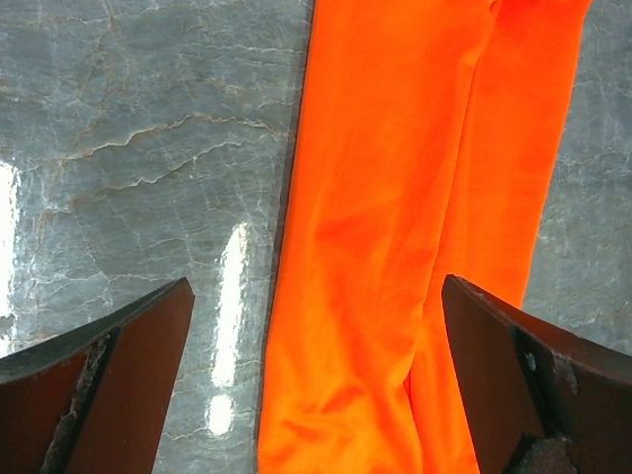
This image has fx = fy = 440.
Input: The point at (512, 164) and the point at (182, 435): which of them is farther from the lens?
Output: point at (512, 164)
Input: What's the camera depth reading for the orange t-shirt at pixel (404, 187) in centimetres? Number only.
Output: 27.2
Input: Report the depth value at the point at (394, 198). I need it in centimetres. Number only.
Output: 27.0
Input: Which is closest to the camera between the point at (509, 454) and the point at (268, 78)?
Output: point at (509, 454)
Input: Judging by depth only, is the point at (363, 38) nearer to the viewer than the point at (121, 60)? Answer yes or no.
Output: no
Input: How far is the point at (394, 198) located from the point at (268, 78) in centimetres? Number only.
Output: 10.2
